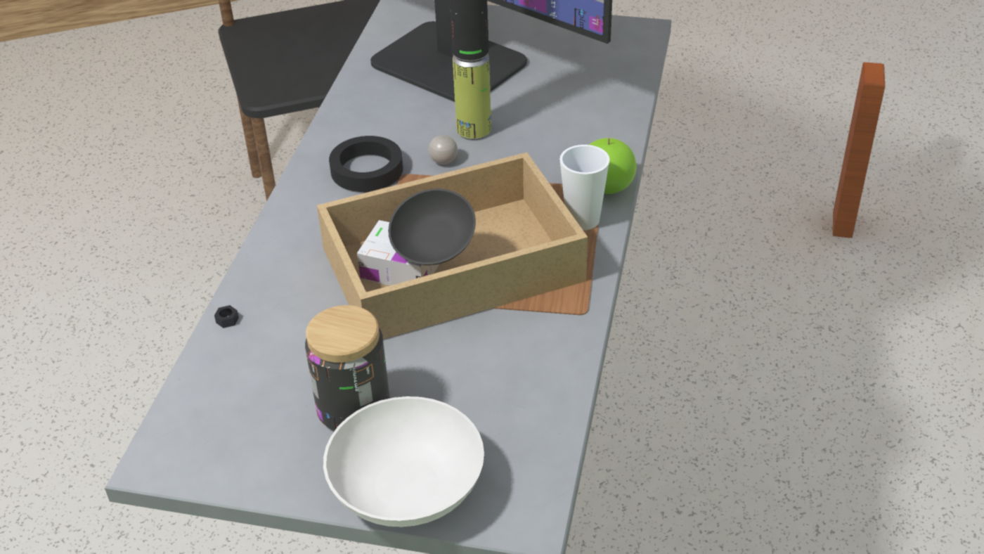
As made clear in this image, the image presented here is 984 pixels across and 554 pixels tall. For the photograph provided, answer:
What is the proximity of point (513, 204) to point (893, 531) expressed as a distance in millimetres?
1158

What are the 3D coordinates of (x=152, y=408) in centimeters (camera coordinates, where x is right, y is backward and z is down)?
(-40.2, -145.8, 15.6)

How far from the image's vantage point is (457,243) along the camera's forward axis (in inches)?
61.99

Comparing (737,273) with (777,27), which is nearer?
(737,273)

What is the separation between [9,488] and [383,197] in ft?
4.368

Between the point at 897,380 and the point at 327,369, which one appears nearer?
the point at 327,369

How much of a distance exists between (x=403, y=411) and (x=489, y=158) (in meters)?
0.545

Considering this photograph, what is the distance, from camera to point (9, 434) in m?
2.629

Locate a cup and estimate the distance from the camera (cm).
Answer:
[584,183], 162.1 cm

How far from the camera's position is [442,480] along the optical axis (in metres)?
1.360

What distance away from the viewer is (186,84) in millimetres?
3660

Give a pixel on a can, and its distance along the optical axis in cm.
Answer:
[472, 98], 180.3 cm

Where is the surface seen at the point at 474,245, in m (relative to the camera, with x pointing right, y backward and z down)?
(-0.024, -1.663, -0.043)

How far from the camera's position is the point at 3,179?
3.322 metres

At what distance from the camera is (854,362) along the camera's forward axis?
2.725 m

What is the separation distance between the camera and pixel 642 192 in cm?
320.8

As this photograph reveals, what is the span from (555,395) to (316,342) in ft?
0.976

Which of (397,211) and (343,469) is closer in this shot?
(343,469)

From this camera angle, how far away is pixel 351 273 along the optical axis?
1.515 metres
